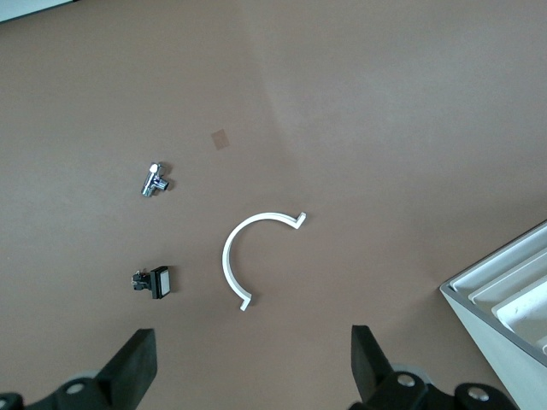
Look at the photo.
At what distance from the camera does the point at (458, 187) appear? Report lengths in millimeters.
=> I'd say 565 mm.
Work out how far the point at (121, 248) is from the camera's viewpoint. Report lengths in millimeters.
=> 592 mm.
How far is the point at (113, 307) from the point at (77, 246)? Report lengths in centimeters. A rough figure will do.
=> I'd say 13 cm.
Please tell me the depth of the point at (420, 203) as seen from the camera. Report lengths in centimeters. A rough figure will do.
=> About 57 cm.
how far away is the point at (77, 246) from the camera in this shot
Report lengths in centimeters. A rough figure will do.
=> 59 cm or so.
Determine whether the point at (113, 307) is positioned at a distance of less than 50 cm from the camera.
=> Nope
